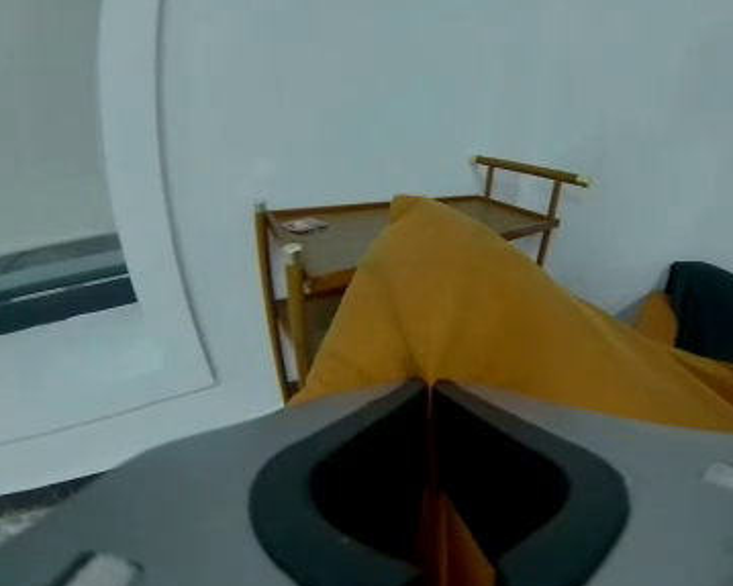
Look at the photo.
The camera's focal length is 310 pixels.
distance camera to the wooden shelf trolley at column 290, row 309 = 17.8 in.
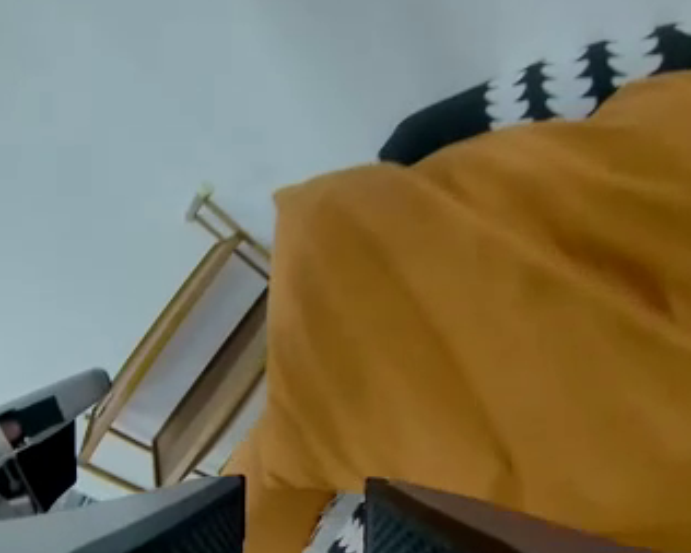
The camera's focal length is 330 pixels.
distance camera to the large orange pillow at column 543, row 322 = 8.2 in.
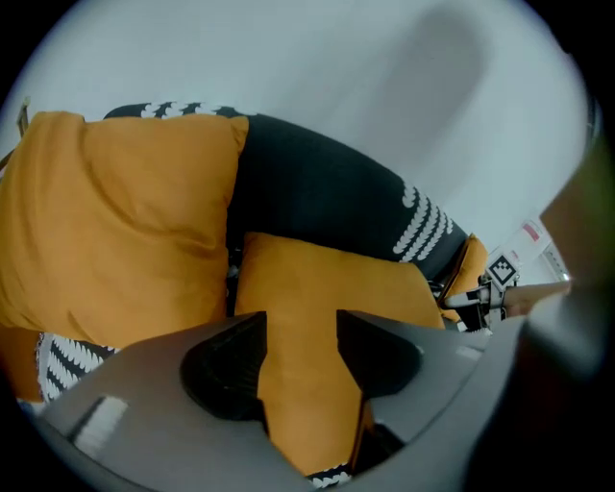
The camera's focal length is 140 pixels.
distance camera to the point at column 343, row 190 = 10.7 in.
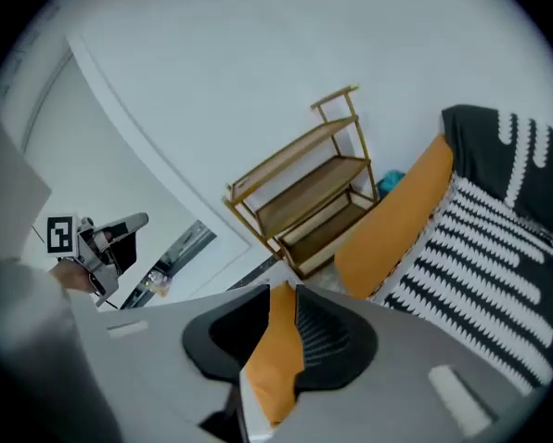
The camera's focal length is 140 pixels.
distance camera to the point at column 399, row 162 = 23.0 in.
